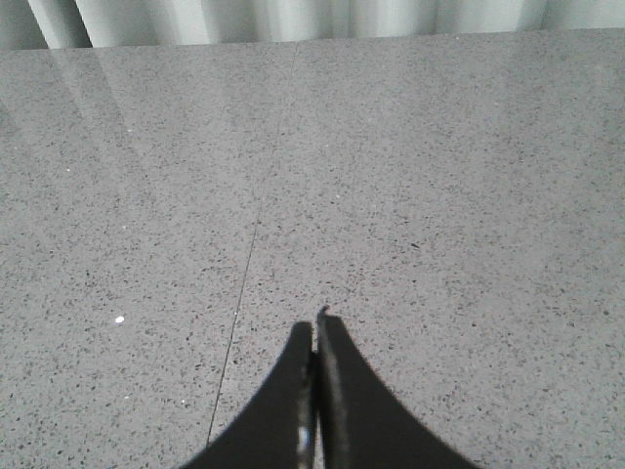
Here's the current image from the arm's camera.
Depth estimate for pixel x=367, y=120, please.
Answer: Approximately 47.9cm.
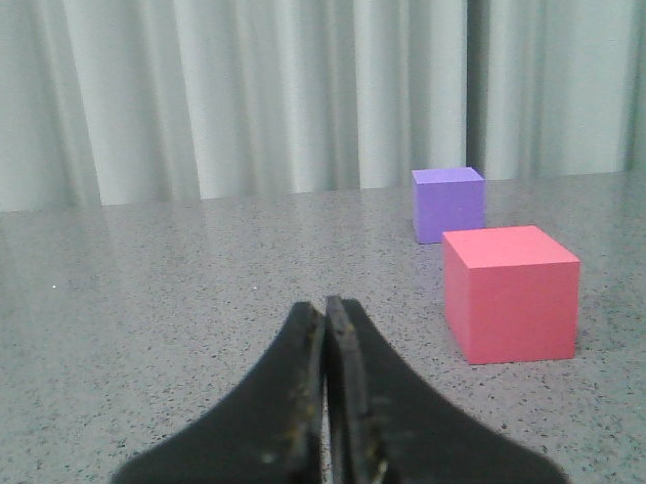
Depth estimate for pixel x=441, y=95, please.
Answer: Approximately 67.3cm.
